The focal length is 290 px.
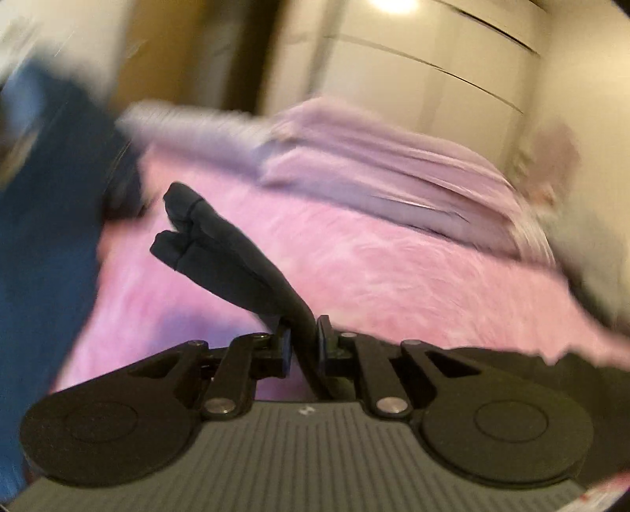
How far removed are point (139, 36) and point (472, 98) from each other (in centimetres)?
244.7

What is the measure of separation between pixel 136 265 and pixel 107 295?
7.3 centimetres

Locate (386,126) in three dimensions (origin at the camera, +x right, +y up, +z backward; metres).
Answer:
(0.209, 0.336, -0.715)

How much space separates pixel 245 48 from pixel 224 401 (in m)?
3.06

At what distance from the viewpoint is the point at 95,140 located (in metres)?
0.32

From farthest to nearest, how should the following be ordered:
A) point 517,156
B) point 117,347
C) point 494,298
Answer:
point 517,156 → point 494,298 → point 117,347

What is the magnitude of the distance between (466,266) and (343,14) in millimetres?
2105

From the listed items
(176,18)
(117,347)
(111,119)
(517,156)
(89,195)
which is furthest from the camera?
(517,156)

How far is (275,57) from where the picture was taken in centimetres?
183.2

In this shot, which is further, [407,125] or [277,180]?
[407,125]

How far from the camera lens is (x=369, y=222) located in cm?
71.1

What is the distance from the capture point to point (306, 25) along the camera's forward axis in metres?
1.71

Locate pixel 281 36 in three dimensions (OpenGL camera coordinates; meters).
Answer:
(-0.188, 1.597, -1.760)

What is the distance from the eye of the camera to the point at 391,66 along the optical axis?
1.83m

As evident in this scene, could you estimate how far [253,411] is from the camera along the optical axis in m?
0.06

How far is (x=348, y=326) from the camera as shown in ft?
1.10

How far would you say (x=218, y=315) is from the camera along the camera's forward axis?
0.29m

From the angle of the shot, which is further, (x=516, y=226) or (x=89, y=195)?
(x=516, y=226)

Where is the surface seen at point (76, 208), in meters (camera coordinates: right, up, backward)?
(-0.274, 0.054, -0.273)

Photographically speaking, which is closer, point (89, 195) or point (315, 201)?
point (89, 195)

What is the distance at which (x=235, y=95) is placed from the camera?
252.3 centimetres

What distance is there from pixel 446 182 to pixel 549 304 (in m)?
0.43

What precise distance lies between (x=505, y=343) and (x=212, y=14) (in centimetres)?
307.1
